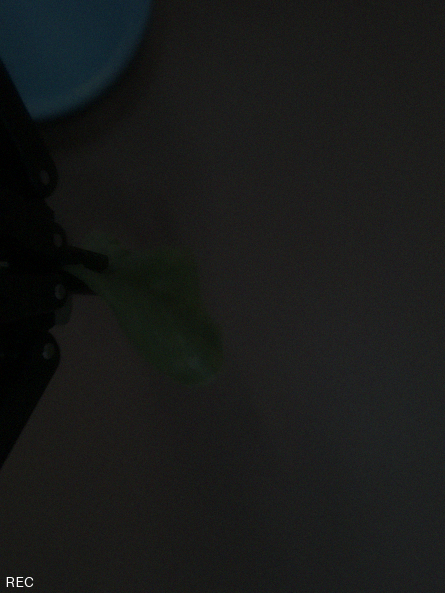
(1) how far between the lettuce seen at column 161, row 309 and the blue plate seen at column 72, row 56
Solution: approx. 0.256 m
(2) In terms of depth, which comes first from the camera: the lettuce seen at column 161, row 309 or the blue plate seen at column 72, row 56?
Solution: the lettuce
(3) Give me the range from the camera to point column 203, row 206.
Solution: approx. 0.277 m
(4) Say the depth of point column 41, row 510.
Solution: approx. 0.302 m
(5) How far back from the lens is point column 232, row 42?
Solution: approx. 0.271 m
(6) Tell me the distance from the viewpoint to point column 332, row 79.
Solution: approx. 0.262 m
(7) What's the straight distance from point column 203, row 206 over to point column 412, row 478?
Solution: approx. 0.256 m
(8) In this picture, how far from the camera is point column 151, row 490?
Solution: approx. 0.288 m
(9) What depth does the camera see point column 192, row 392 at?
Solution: approx. 0.282 m
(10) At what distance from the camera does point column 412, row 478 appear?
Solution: approx. 0.261 m
